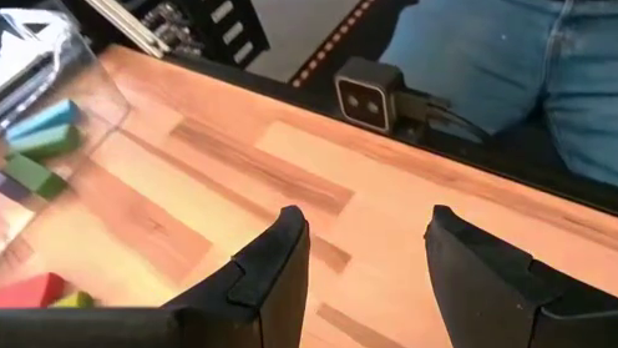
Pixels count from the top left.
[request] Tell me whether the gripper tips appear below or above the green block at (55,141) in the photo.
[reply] Below.
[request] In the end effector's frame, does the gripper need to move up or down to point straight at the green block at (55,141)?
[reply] Down.
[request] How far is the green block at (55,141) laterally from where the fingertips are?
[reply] Left 11.1 inches.
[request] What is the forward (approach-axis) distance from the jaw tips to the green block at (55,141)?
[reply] ~11.0 inches.
